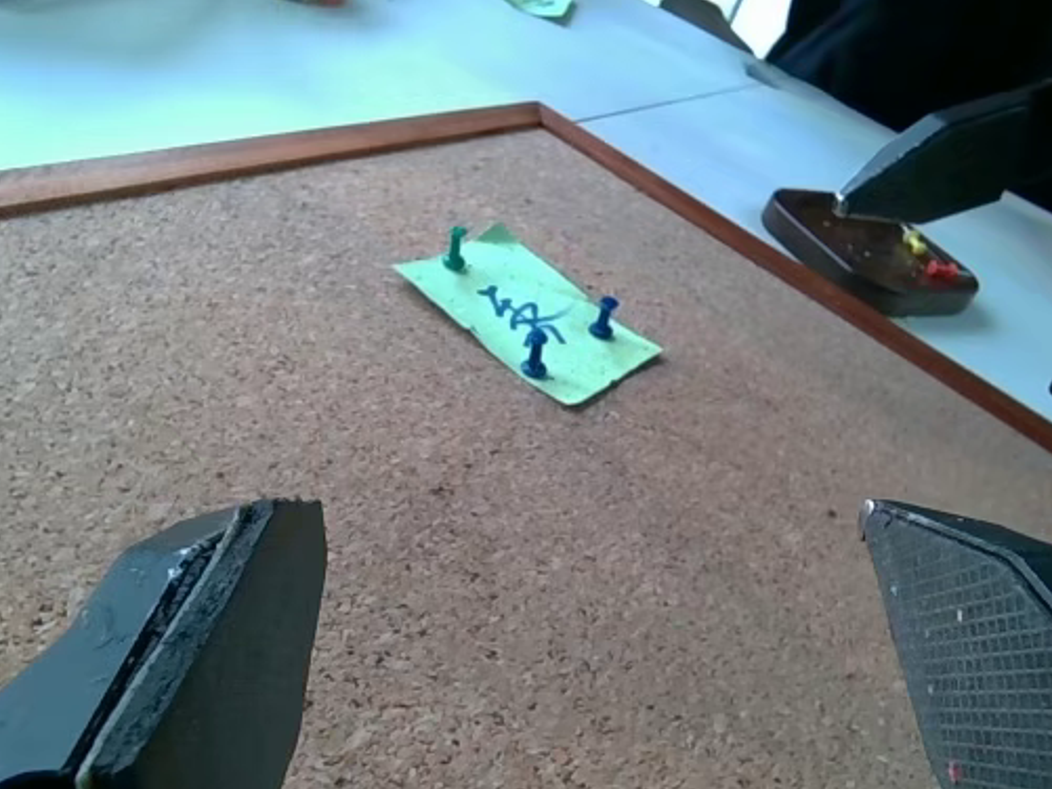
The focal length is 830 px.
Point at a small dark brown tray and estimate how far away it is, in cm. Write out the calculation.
Position in the image: (872, 254)
Endpoints: (774, 195), (963, 309)
Size in the image = √((963 - 774)² + (309 - 195)²) = 221 px
Real size ≈ 10.3 cm
Depth = focal length × real size / size in the image = 830 × 10.3 / 221 = 38.7 cm
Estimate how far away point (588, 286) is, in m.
0.285
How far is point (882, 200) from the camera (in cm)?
21.3
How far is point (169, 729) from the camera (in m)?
0.061
